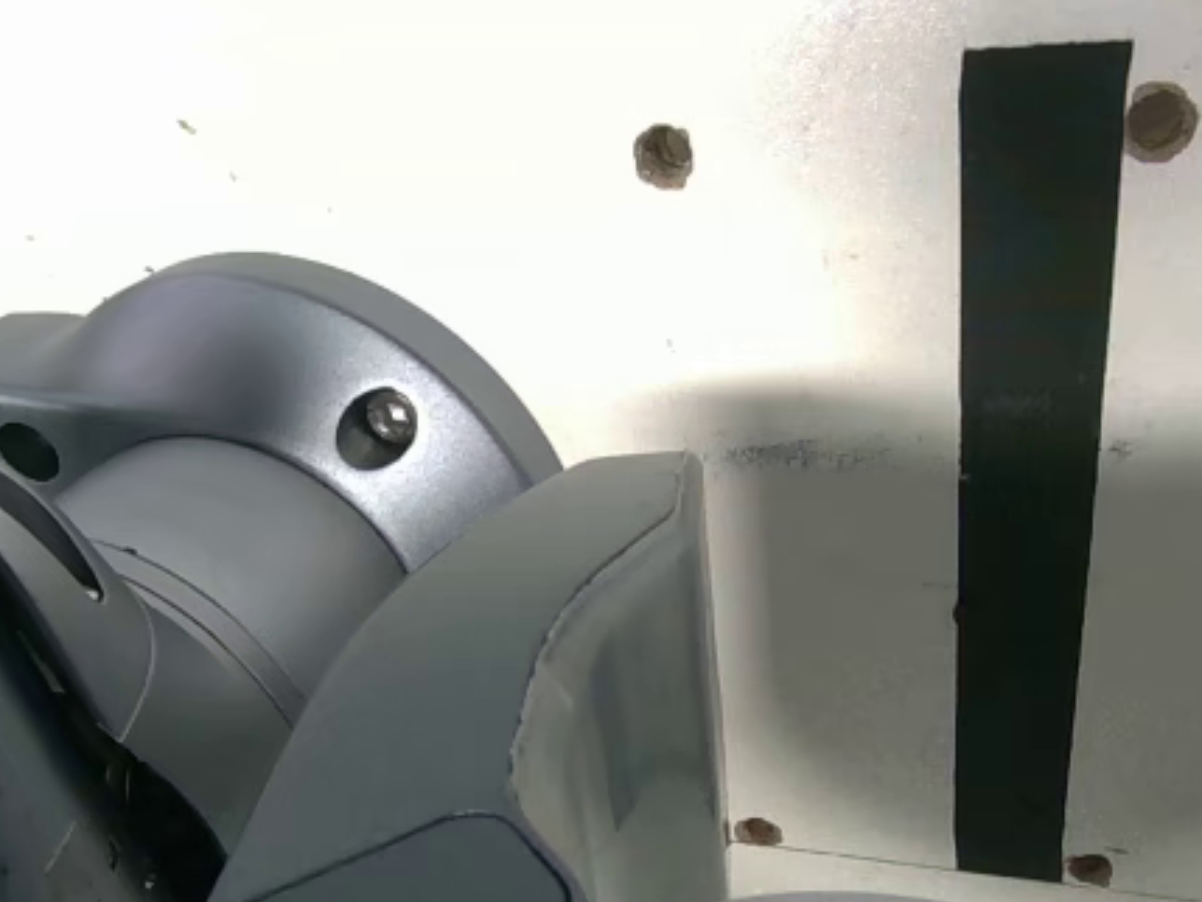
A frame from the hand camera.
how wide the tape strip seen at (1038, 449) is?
About 2.0 centimeters
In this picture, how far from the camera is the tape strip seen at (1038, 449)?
About 16.4 centimeters
